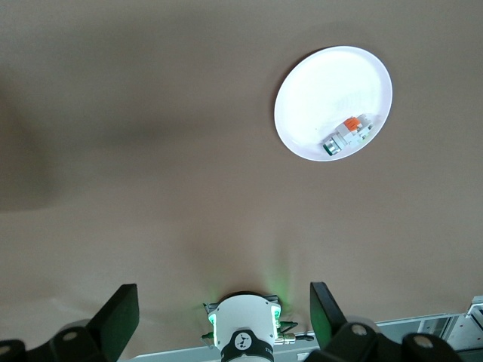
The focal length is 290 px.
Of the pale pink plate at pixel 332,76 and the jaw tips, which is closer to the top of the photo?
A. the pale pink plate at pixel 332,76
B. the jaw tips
A.
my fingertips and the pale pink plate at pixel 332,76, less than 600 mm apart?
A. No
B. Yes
B.
